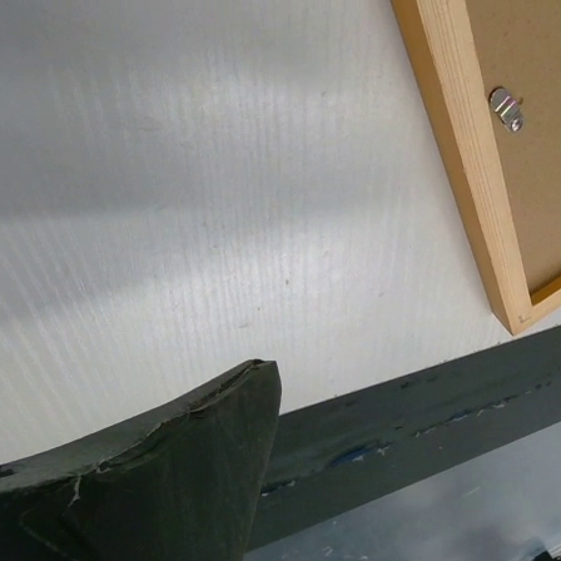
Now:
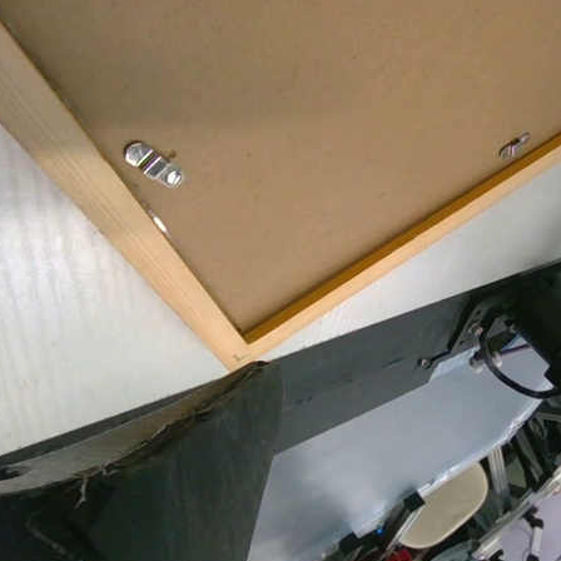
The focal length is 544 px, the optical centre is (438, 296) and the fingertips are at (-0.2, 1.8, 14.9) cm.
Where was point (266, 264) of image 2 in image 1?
[559, 223]
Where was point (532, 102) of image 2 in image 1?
out of view
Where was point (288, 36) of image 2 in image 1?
out of view
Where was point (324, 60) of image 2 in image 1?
out of view
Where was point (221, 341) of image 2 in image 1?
[514, 299]
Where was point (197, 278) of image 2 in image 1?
[514, 228]
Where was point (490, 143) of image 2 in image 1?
out of view
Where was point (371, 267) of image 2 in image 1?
out of view
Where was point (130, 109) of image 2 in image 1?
[503, 54]
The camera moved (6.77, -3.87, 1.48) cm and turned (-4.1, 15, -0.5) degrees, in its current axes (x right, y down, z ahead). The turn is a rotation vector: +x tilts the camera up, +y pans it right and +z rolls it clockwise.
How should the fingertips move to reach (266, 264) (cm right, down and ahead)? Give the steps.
In image 1: (559, 223)
Lens distortion: small
Corrected for the turn = (559, 223) rotated by (4.1, -15, 0.5) degrees = (416, 185)
Disparity in x = 416 - 266 = 150 px
Pixels from centre = 416 - 438 = -22 px
Depth = (focal length · move right - pixels from centre · move ahead) / disparity = (544 · 6.77 - (-22) · 1.48) / 150 = (3682.88 - (-32.56)) / 150 = 3715.44 / 150 = 24.8 cm
Right of the camera = (x - centre x) · depth / focal length = (266 - 438) · 24.8 / 544 = -7.8 cm
Down from the camera = (y - centre y) · depth / focal length = (264 - 296) · 24.8 / 544 = -1.5 cm
From the fingertips = (right, down, depth) - fingertips = (-7.8, -1.5, 24.8) - (-0.2, 1.8, 14.9) = (-7.6, -3.3, 9.9) cm
Would the fingertips close on that exact spot? no
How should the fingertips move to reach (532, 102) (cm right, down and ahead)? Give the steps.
In image 1: out of view, so can't triangulate
Estimated depth ≈ 29.2 cm
Right of the camera = (x - centre x) · depth / focal length = (532 - 438) · 29.2 / 544 = 5.0 cm
Down from the camera = (y - centre y) · depth / focal length = (102 - 296) · 29.2 / 544 = -10.4 cm
From the fingertips = (right, down, depth) - fingertips = (5.0, -10.4, 29.2) - (-0.2, 1.8, 14.9) = (5.2, -12.2, 14.3) cm
Would the fingertips close on that exact spot? no
